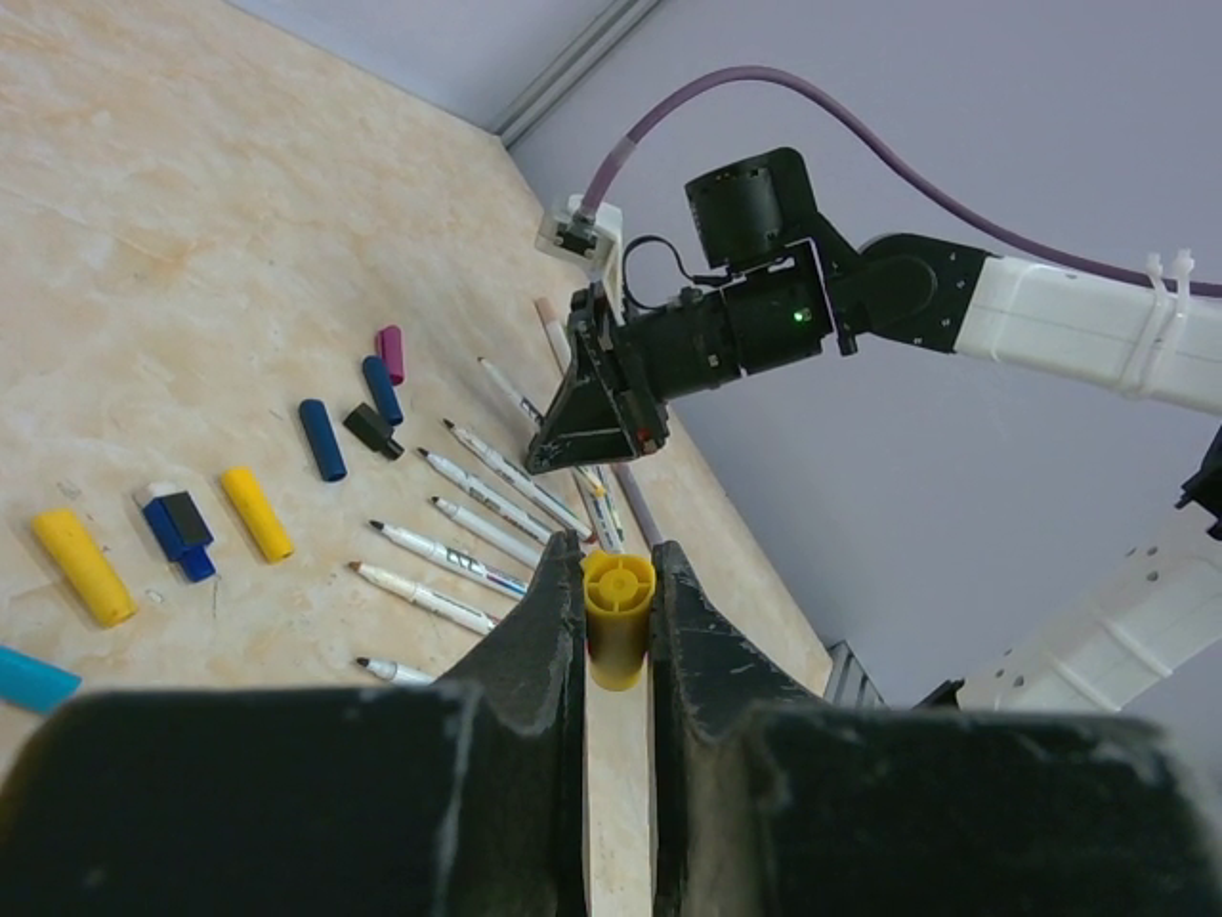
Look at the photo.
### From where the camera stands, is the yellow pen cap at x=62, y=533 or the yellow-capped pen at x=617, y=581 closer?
the yellow-capped pen

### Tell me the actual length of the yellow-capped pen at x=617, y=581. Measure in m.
approx. 0.022 metres

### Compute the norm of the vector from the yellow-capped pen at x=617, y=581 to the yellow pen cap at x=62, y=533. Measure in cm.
approx. 21.7 centimetres

